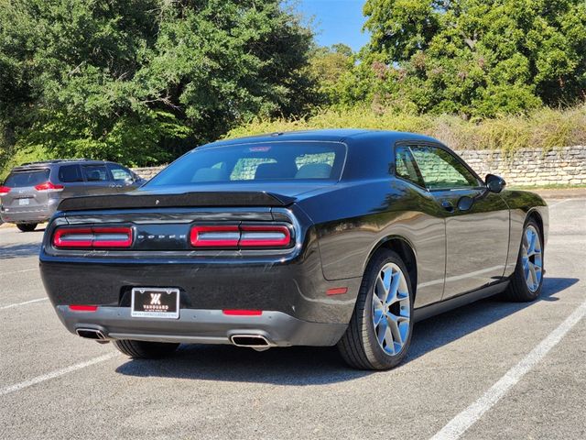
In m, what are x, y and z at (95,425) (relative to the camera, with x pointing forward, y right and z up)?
(4.38, -1.03, -1.07)

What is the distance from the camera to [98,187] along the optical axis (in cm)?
2186

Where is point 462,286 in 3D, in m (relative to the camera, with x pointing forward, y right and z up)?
(6.45, 1.30, -0.51)

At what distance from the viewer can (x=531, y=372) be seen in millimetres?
5133

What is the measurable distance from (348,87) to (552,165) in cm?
2183

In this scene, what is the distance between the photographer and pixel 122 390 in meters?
5.14

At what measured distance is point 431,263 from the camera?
5.93 metres

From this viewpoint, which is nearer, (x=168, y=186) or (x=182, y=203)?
(x=182, y=203)

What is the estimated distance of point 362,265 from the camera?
16.6 ft

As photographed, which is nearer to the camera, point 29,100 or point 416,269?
point 416,269

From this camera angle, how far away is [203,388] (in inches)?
200

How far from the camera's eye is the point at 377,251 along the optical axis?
535 centimetres

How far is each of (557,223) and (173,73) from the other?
74.3ft

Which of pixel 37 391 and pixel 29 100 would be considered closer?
pixel 37 391

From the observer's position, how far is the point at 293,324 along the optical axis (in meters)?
4.67

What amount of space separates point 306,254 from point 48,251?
1.78 meters

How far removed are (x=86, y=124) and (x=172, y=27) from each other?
5.75m

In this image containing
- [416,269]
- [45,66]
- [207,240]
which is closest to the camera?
[207,240]

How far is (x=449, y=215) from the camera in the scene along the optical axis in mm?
6238

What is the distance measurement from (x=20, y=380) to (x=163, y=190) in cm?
154

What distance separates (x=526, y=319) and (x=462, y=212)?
1199 mm

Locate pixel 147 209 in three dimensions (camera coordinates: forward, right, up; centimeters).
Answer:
(498, -86, 6)

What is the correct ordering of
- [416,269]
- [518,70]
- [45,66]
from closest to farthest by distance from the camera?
[416,269], [45,66], [518,70]
